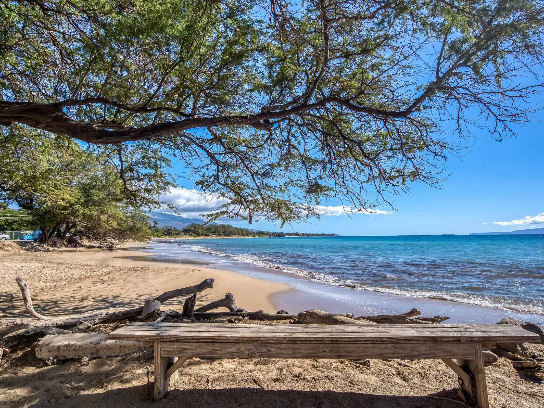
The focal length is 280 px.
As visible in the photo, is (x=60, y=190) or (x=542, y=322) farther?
(x=60, y=190)

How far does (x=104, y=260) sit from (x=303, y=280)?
11977mm

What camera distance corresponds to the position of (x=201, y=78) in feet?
16.0

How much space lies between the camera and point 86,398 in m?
2.35

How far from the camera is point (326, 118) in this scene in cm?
480

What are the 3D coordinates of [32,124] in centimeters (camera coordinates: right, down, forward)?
(-364, -120, 420)

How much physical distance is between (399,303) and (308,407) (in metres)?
6.21

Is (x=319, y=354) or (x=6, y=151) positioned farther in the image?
(x=6, y=151)

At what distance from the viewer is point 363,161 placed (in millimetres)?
5134

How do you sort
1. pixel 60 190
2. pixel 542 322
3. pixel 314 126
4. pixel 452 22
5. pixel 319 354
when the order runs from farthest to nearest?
pixel 60 190 > pixel 542 322 > pixel 314 126 > pixel 452 22 > pixel 319 354

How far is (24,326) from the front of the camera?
349 cm

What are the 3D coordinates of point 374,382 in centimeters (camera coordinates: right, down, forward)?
(98, 170, 265)

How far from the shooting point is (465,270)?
14571 mm

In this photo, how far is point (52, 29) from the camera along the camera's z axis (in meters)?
4.44

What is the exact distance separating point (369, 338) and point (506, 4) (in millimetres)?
3883

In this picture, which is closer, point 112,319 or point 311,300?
point 112,319

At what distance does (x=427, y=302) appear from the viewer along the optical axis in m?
7.74

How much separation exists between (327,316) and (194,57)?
438cm

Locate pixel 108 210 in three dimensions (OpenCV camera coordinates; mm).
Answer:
(-11876, 479, 20077)

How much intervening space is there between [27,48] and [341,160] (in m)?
5.91

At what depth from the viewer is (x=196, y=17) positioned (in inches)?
154

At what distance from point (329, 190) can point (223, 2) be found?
3433mm

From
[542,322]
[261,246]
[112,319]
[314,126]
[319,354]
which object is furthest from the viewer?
[261,246]
